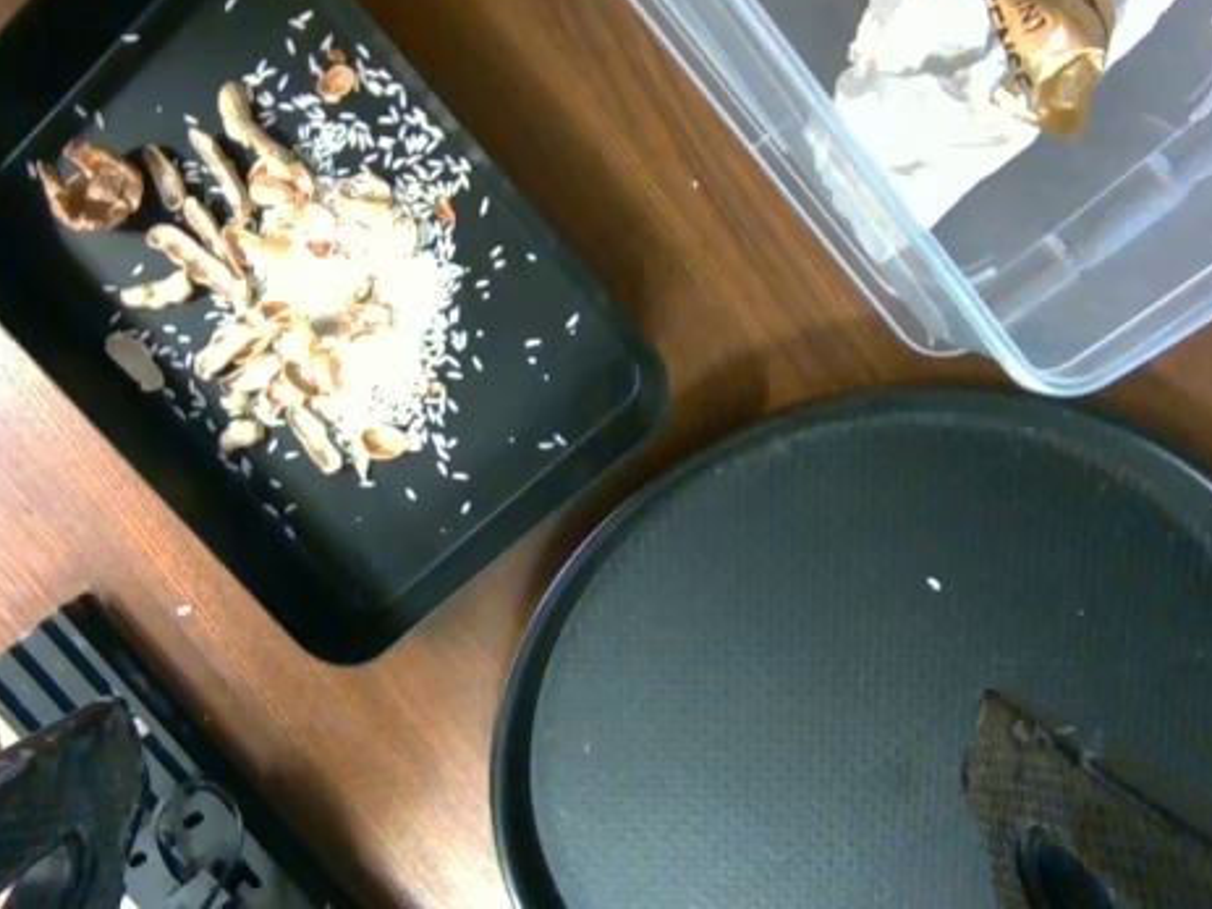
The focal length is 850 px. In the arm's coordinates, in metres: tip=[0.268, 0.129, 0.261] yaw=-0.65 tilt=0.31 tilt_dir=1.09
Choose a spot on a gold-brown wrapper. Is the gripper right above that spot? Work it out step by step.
Gold-brown wrapper: at (1051, 43)
Where the gripper would land: (593, 422)
Gap right in the picture ~ 0.154 m
Gap up in the picture ~ 0.138 m
Picture right, in the arm's axes = (cos(yaw), sin(yaw)) = (cos(-0.65), sin(-0.65)) = (0.796, -0.605)
Picture up, in the arm's axes = (-sin(yaw), cos(yaw)) = (0.605, 0.796)
Move = gap right * picture right + gap up * picture up = 0.154 * (0.796, -0.605) + 0.138 * (0.605, 0.796) = (0.206, 0.017) m
Target = tip + move = (0.268, 0.129) + (0.206, 0.017) = (0.474, 0.146) m
Distance to move = sqrt(0.206**2 + 0.017**2) = 0.207 m
Lined up (within 0.02 m)? 0.207 >= 0.02, so no
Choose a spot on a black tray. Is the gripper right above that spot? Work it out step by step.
Black tray: at (116, 53)
Where the gripper would land: (593, 422)
Gap right in the picture ~ -0.198 m
Gap up in the picture ~ 0.151 m
Picture right, in the arm's axes = (cos(yaw), sin(yaw)) = (cos(-0.65), sin(-0.65)) = (0.796, -0.605)
Picture up, in the arm's axes = (-sin(yaw), cos(yaw)) = (0.605, 0.796)
Move = gap right * picture right + gap up * picture up = -0.198 * (0.796, -0.605) + 0.151 * (0.605, 0.796) = (-0.066, 0.240) m
Target = tip + move = (0.268, 0.129) + (-0.066, 0.240) = (0.202, 0.369) m
Distance to move = sqrt((-0.066)**2 + 0.240**2) = 0.249 m
Lined up (within 0.02 m)? 0.249 >= 0.02, so no
